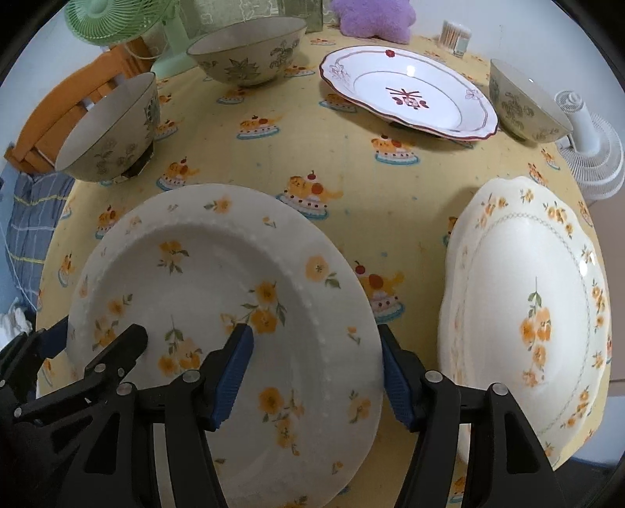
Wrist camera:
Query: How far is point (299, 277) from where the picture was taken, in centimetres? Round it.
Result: 11 centimetres
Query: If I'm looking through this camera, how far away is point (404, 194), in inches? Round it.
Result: 6 inches
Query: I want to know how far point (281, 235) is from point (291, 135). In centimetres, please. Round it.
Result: 11 centimetres
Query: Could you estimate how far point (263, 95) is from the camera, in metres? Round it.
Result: 0.20 metres
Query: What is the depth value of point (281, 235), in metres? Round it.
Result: 0.11 metres
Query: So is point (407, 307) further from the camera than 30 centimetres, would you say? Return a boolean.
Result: false
